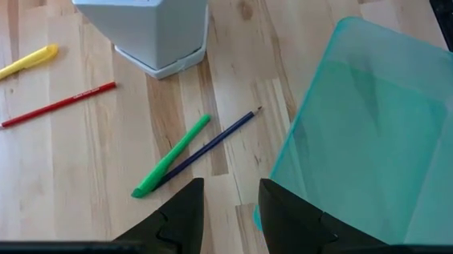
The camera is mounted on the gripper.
To centre the yellow pen @ (45, 53) by trimming the frame, which side should I trim, right or left?
right

To slide the green pen @ (150, 180) away from the centre of the photo, which side of it should you push on, right or left?
right

In a mirrored copy of the camera image, which side of the yellow pen @ (45, 53) would the dark pencil @ (248, 116) appear on: left or right?
left

If the robot must leave behind whichever item appears nearer the top of the photo, which of the green pen @ (150, 180) or the dark pencil @ (248, 116) does it take?
the green pen

Would sliding the red pencil @ (54, 106) rightward in the image start closing the horizontal gap to the green pen @ (150, 180)?
yes

